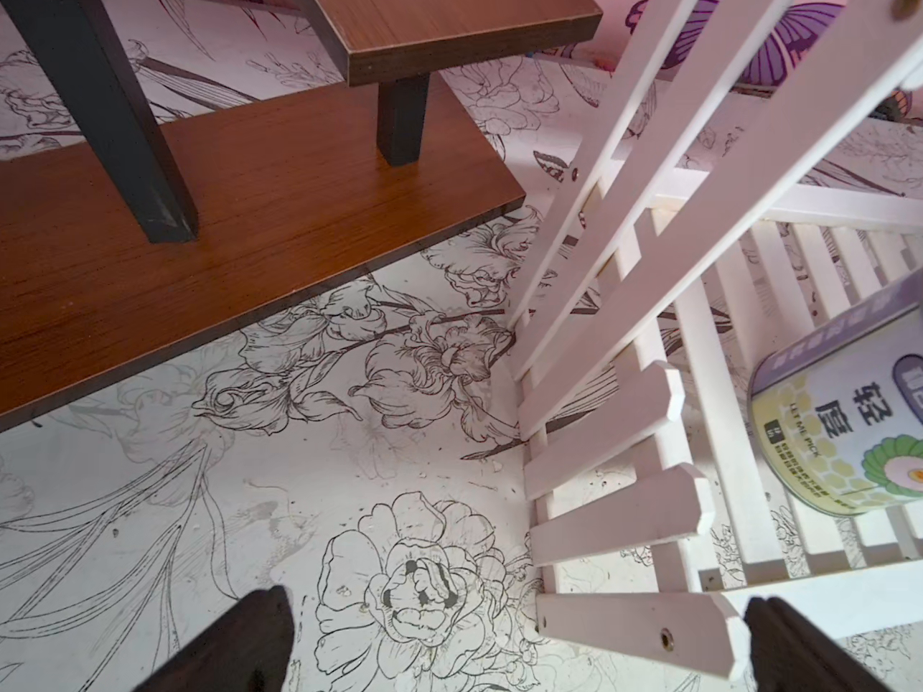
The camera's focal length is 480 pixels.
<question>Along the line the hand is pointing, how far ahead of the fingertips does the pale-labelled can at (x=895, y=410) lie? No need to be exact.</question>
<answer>about 70 mm</answer>
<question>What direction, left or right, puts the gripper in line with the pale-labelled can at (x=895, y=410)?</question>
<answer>right</answer>
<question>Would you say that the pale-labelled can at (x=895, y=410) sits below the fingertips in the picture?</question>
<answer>no</answer>
